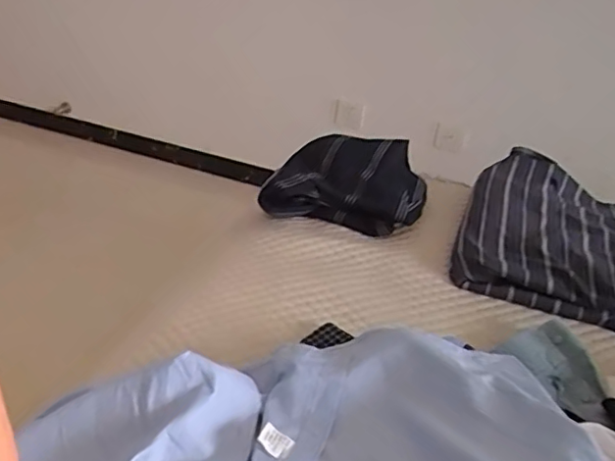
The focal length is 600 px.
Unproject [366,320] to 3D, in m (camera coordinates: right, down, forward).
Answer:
(0.080, 0.122, 0.811)

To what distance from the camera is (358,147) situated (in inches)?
45.28

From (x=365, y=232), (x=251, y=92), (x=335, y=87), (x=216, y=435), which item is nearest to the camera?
(x=216, y=435)

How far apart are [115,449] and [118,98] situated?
6.555ft

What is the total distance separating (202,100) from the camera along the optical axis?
2218 mm

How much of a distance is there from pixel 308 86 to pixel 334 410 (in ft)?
4.824

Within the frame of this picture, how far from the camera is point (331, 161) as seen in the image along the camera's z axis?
1089mm

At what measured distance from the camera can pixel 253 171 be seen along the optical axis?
2.221 m

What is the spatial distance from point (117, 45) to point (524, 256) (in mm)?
1870

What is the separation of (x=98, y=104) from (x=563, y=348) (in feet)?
6.620

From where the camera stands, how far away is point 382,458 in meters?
0.511

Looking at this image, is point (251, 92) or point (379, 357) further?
point (251, 92)

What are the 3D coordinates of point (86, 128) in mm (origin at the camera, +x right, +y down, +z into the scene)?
(-857, -398, 2300)

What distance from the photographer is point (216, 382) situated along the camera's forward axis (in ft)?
1.829

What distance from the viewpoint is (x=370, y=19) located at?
1.454m

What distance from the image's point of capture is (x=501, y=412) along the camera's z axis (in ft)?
1.739

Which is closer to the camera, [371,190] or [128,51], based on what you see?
[371,190]

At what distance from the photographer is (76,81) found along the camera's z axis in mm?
2274

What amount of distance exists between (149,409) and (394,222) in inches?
22.23

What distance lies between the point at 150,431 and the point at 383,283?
0.444 m

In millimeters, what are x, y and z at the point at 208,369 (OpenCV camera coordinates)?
(-94, 131, 562)

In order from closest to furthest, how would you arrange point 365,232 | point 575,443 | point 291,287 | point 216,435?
point 575,443
point 216,435
point 291,287
point 365,232

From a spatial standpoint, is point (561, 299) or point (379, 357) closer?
point (379, 357)
